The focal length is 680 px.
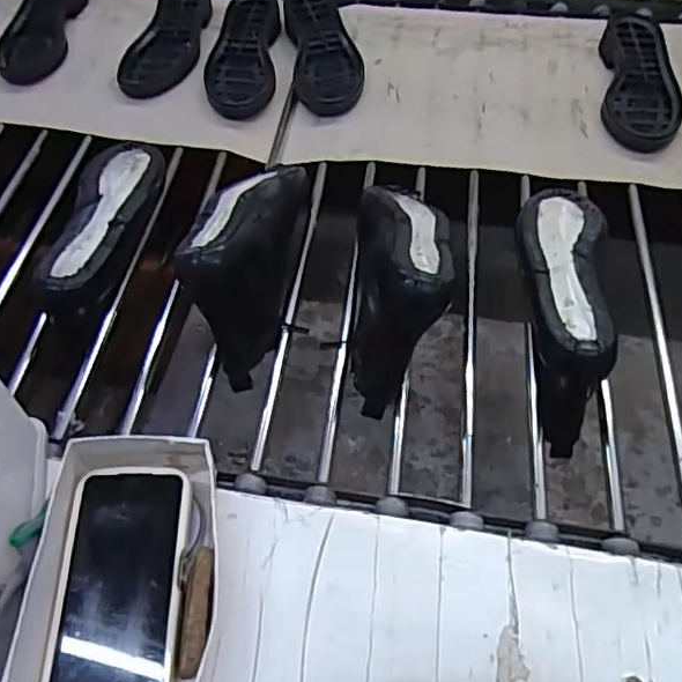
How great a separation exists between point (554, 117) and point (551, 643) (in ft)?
2.074

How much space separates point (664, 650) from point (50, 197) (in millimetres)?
744

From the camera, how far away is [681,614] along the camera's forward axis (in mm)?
463

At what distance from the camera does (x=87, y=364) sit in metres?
0.637

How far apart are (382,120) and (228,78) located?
0.722ft

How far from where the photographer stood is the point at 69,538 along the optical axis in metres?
0.462

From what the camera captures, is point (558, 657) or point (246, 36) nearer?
point (558, 657)

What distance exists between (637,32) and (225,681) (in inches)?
35.90

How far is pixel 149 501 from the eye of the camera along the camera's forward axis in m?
0.472

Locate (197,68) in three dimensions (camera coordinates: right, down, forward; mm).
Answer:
(-194, -366, 920)

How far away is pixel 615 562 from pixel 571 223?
1.042 ft

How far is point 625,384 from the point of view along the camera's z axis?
2.671ft

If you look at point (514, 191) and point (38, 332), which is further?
point (514, 191)

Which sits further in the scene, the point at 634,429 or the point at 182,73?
the point at 182,73

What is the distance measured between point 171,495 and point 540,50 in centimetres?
79.5

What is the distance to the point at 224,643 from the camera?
45.0 cm

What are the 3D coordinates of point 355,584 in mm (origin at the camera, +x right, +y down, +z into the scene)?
(10, 169, 473)

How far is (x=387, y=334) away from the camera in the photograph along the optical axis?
1.897 ft

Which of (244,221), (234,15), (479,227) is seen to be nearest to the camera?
(244,221)

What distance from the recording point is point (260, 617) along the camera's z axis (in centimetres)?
46.1

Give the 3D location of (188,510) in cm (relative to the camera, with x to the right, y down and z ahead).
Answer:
(-10.7, 11.9, 47.8)

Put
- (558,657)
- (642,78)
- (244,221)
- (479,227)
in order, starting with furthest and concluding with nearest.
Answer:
(642,78)
(479,227)
(244,221)
(558,657)

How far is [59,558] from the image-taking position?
451 mm
